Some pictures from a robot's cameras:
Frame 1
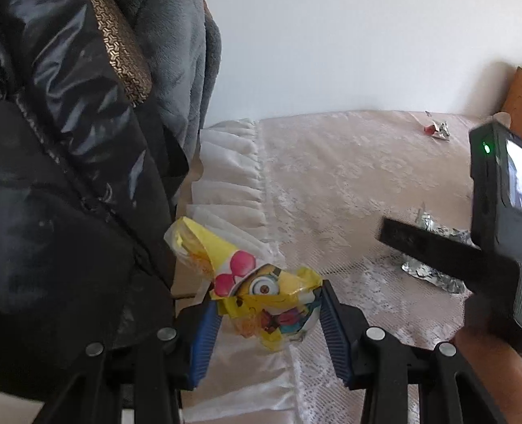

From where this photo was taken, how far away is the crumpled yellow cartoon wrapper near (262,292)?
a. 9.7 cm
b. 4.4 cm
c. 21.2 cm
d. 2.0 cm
a.
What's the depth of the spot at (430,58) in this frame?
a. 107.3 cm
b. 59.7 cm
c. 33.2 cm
c.
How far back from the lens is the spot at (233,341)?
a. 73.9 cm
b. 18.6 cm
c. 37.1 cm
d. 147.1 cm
b.
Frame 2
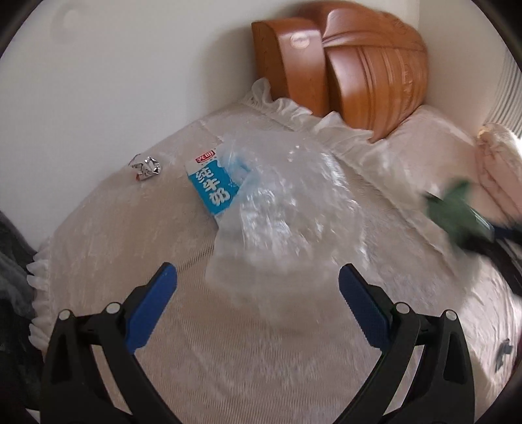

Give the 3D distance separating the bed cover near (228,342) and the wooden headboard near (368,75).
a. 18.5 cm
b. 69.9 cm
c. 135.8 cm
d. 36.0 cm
b.
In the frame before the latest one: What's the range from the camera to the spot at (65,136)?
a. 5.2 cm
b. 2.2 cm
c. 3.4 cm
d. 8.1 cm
d.
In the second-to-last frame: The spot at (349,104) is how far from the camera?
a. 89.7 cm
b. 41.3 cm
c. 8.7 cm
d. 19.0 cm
b.
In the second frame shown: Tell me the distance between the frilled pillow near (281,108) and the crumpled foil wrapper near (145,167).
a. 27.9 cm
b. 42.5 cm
a.
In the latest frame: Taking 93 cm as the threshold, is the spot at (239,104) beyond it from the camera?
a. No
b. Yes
a.
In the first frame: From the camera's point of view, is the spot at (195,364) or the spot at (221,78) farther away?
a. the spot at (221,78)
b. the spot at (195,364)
a.
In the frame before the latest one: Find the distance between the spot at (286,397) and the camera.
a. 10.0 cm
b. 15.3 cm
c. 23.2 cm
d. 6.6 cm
b.
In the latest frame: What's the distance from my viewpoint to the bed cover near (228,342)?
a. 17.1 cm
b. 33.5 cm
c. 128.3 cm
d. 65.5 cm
a.
